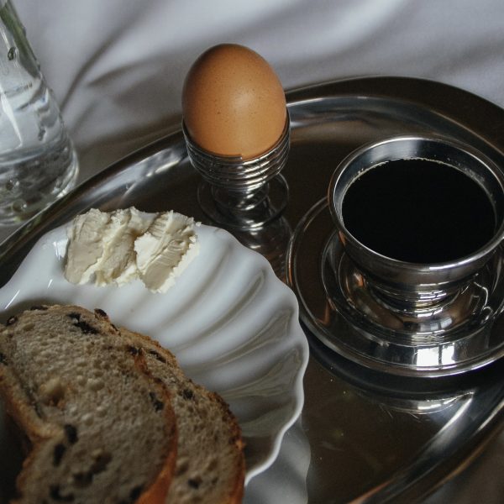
How much length does the black coffee have? Give it in mm. 62 millimetres.
Am I right that the silver egg cup is wider than 60 millimetres? Reply YES or NO. NO.
Determine whether the brown egg is narrower than 100 millimetres. Reply YES or NO. YES.
Is it the silver egg cup or the slice of raisin bread near (196, 433) that's closer to the camera? The slice of raisin bread.
